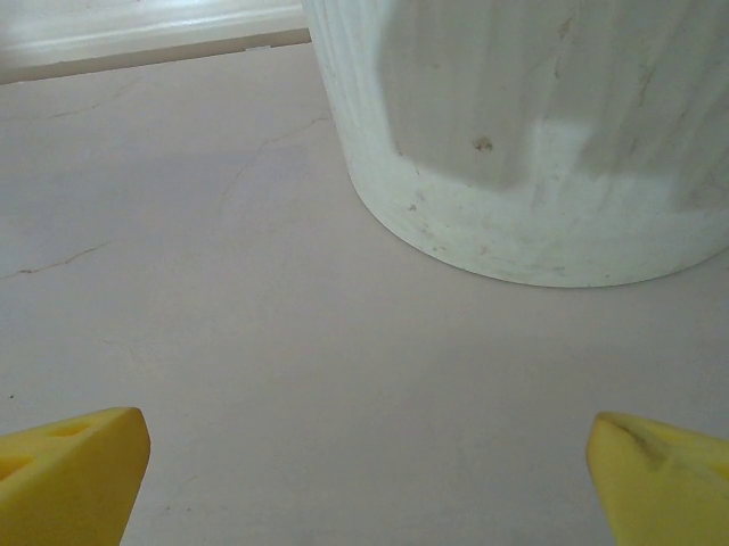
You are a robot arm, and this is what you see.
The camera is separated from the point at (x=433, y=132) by 15 cm.
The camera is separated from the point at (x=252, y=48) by 40 cm.
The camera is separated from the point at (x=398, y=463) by 15 cm.
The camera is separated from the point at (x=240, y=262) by 22 cm.
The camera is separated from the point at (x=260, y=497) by 15 cm.
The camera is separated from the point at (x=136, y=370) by 19 cm.
